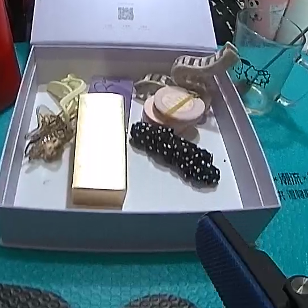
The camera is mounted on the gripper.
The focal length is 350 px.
(1) Find the depth of the beaded clip @ <175, 151>. Reply in plain English.
Solution: I'd say 33.5 cm.
(2) Which is at less depth: the gold case @ <99, 146> or pixel <168, 174>? Reply in plain English.
Solution: The nearer one is the gold case @ <99, 146>.
(3) In the actual world, the gold hairpins @ <48, 134> is how far from the open lilac box @ <249, 151>? Reply in plain English.
Solution: My estimate is 19.3 cm.
(4) What's the length of the vector from the gold case @ <99, 146> to pixel <238, 14>? Reply in plain English.
Solution: ~22.6 cm
